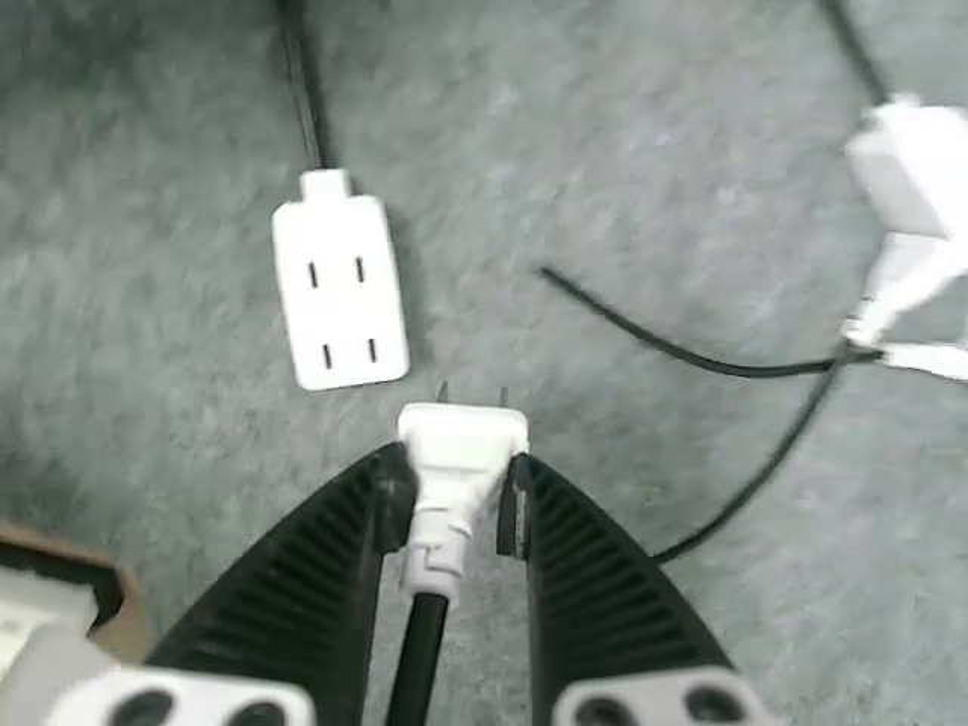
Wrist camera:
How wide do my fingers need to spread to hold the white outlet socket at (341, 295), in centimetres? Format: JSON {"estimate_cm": 3.0}
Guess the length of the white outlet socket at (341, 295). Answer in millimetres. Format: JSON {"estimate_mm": 56}
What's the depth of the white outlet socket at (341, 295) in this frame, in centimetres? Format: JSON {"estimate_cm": 17.7}
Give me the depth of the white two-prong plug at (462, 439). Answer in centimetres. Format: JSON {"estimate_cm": 12.5}
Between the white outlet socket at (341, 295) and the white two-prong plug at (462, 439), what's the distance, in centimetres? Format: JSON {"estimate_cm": 7.0}
